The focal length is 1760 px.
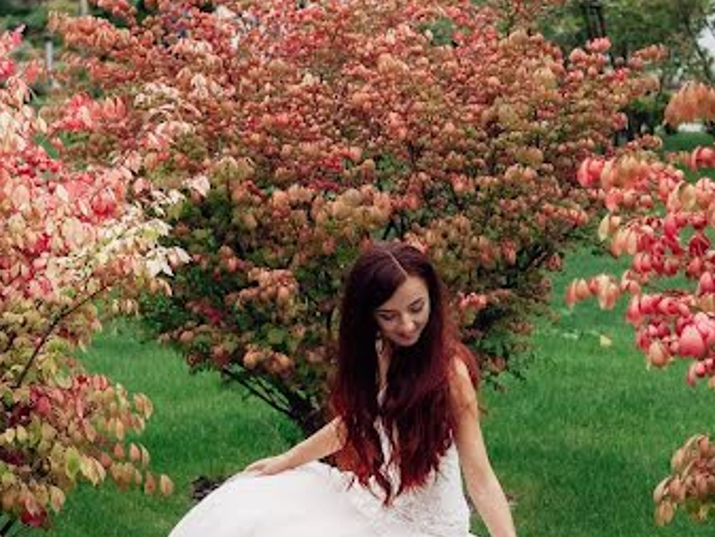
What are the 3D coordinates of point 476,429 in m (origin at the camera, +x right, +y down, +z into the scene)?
(0.43, 0.59, 6.41)

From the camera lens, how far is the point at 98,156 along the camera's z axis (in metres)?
9.83

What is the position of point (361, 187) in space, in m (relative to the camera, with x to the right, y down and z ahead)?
(0.02, -0.40, 8.80)

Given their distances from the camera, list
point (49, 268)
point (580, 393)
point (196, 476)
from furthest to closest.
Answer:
point (580, 393) > point (196, 476) > point (49, 268)

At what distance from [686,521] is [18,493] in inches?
202

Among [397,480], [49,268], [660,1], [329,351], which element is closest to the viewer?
[49,268]

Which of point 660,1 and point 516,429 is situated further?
point 660,1

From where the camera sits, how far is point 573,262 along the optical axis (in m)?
21.4

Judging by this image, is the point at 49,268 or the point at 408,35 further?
the point at 408,35

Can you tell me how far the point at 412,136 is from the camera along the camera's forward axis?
904 centimetres

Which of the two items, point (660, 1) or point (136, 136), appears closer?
point (136, 136)

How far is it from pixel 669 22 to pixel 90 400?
1670 centimetres

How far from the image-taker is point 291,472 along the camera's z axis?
717 cm

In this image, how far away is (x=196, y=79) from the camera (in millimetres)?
8817

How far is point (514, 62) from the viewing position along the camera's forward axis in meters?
9.39

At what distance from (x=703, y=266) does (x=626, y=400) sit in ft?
29.1

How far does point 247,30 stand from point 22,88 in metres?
3.55

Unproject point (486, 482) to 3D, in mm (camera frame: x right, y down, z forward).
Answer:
(461, 763, 6242)

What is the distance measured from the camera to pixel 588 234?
33.2ft

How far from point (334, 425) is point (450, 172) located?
2.59 m

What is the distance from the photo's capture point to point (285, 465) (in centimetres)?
714

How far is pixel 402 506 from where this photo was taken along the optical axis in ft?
22.2

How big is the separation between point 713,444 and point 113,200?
2161 mm
